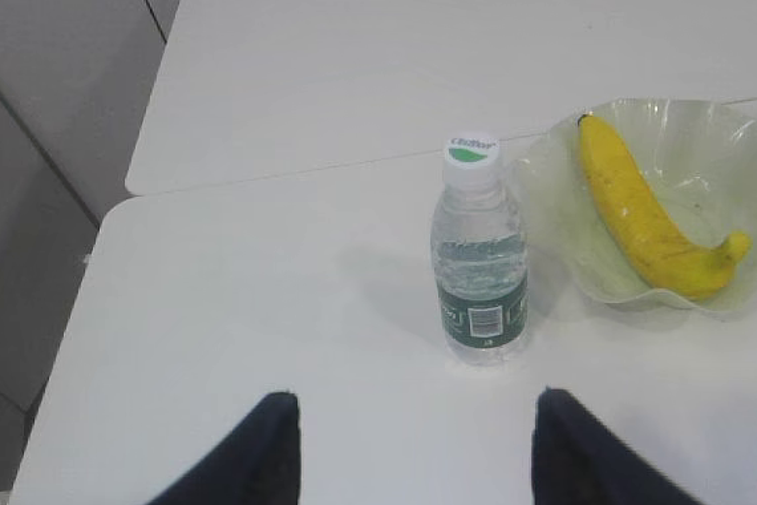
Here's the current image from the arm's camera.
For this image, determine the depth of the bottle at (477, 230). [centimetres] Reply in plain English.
The bottle at (477, 230) lies at roughly 36 cm from the camera.
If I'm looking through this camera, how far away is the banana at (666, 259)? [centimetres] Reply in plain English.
The camera sees the banana at (666, 259) at a depth of 44 cm.
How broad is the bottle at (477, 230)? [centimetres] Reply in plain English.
Side to side, the width of the bottle at (477, 230) is about 5 cm.
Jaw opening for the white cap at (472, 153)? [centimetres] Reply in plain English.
To grasp the white cap at (472, 153), the gripper must open about 3 cm.
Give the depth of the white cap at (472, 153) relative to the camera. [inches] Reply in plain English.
Seen from the camera, the white cap at (472, 153) lies at a depth of 13 in.
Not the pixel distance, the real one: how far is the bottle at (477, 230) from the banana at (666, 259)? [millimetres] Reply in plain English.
The Euclidean distance from the bottle at (477, 230) to the banana at (666, 259) measures 153 mm.
